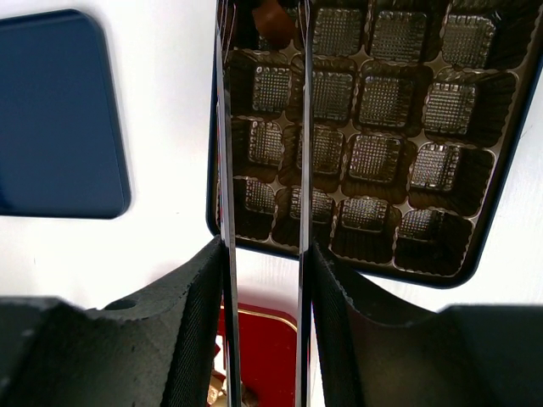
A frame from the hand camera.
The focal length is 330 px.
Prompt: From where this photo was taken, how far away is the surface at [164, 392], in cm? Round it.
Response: Roughly 7 centimeters

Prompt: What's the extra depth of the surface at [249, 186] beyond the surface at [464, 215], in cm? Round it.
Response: Roughly 7 centimeters

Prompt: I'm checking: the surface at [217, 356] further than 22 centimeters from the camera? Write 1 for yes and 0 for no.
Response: 1

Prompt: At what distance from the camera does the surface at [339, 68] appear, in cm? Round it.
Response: Roughly 23 centimeters

